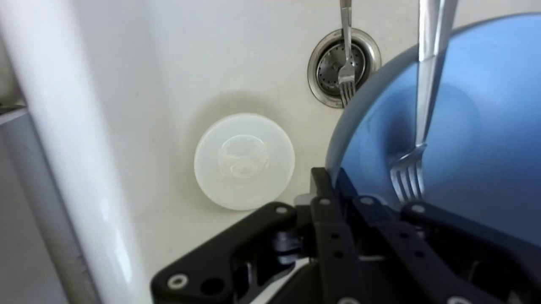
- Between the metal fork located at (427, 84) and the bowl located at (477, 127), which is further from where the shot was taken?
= bowl
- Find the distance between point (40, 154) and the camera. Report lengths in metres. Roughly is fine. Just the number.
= 0.21
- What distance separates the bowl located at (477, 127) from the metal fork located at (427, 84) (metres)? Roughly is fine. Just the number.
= 0.07
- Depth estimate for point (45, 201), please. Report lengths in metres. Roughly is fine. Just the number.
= 0.22
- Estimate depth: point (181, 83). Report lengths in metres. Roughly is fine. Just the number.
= 0.40
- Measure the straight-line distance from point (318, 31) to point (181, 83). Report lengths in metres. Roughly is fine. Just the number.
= 0.20
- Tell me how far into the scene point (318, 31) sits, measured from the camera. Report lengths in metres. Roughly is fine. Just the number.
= 0.42
